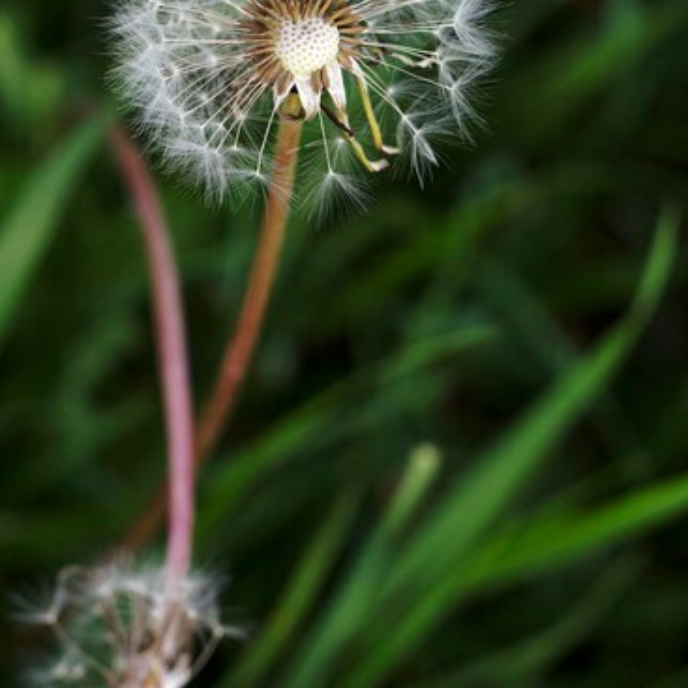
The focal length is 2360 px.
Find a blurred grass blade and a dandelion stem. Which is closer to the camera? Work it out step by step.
Blurred grass blade: at (533, 432), depth ≈ 31.6 cm
Dandelion stem: at (167, 351), depth ≈ 24.8 cm
Comparison: 24.8 < 31.6
Closer to the camera: dandelion stem
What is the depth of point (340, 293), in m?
0.361
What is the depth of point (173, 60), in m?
0.220
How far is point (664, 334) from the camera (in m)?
0.420
